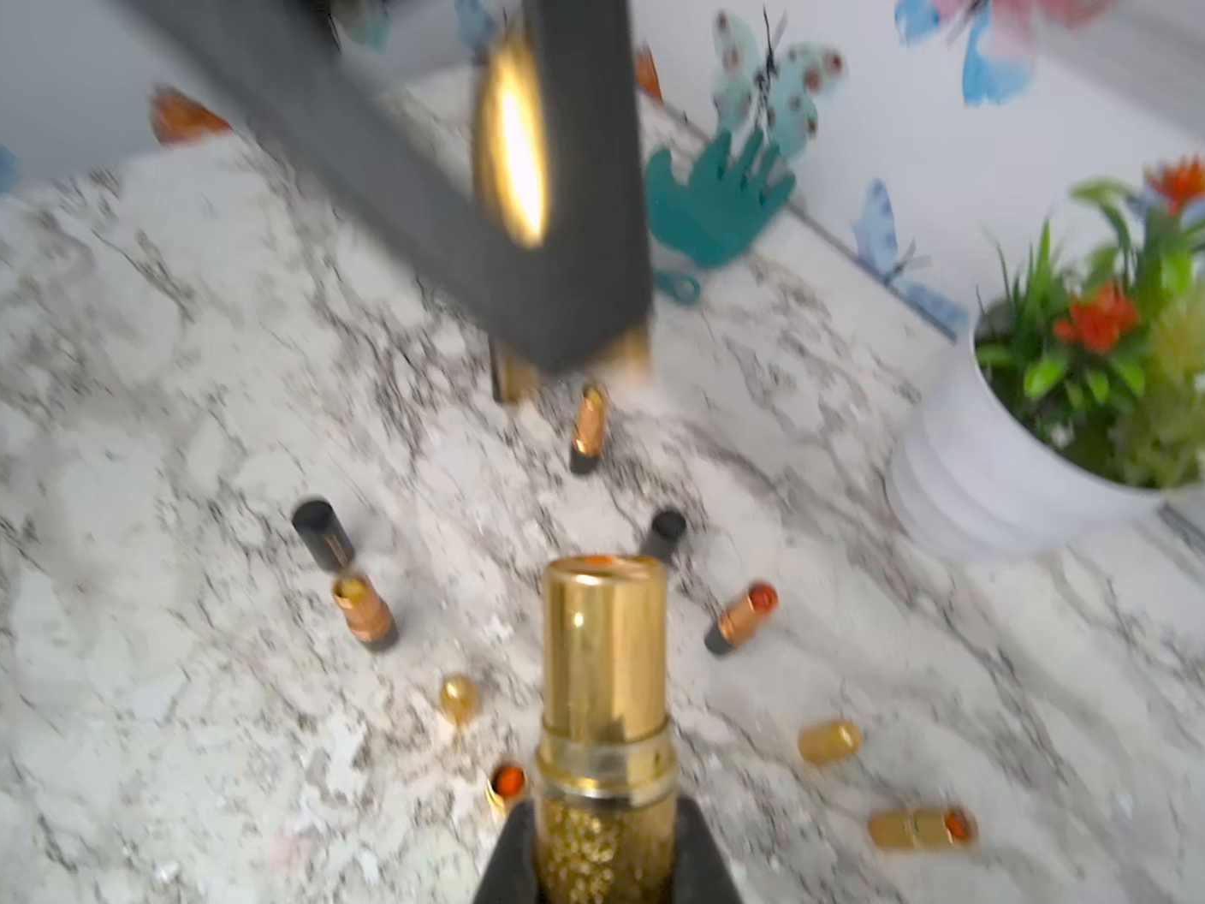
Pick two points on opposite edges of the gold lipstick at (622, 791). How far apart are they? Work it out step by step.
True span ≈ 1.8 cm
Edge pixels: (537, 791), (674, 791)
Apparent span = 674 - 537 = 137 px
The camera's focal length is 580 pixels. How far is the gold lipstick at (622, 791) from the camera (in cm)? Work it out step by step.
Distance = focal length * true span / apparent span = 580 * 1.8 / 137 = 7.6 cm
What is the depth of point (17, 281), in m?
0.39
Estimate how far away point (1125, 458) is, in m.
0.29
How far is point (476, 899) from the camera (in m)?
0.07
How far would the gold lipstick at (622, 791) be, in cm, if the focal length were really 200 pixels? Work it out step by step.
Distance = focal length * true span / apparent span = 200 * 1.8 / 137 = 2.6 cm
